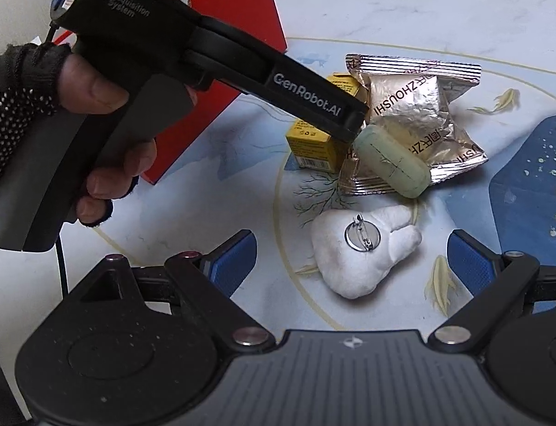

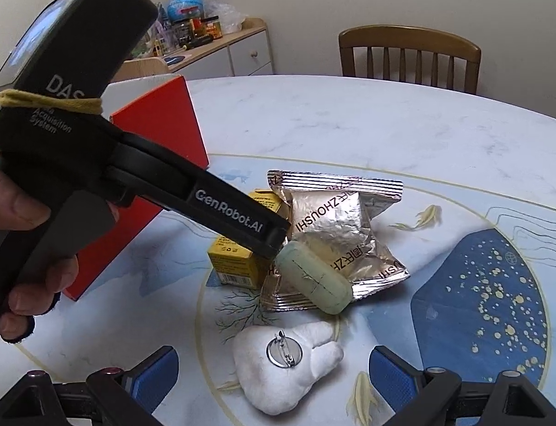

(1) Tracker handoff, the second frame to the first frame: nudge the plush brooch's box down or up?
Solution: up
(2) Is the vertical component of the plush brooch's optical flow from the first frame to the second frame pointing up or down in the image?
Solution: down
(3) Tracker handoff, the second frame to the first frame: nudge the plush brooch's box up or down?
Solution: up
